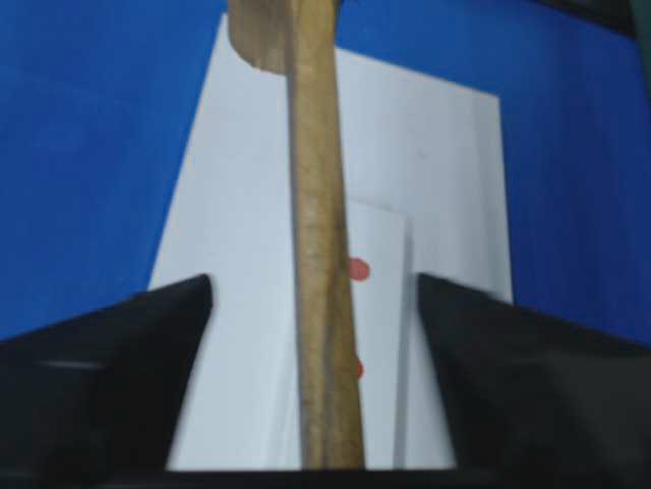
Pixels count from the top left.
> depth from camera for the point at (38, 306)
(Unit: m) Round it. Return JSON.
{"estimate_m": 0.34}
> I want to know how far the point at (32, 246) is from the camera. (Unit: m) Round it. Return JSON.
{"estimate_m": 0.35}
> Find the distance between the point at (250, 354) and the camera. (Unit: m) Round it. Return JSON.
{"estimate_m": 0.36}
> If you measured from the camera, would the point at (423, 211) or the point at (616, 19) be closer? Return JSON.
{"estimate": "point at (423, 211)"}
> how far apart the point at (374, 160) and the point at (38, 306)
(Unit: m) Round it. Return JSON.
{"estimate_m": 0.23}
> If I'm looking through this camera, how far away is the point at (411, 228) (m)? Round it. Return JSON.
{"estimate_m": 0.43}
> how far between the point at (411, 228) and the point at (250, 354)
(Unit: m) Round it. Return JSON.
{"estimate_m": 0.14}
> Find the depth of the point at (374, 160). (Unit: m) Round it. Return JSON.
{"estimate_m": 0.45}
